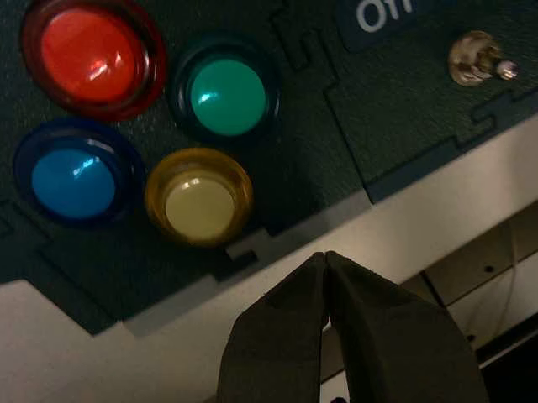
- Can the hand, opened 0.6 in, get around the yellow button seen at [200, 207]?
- Nope.
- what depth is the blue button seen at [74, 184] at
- I'd estimate 0.099 m.
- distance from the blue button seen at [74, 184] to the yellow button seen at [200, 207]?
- Straight line: 0.034 m.
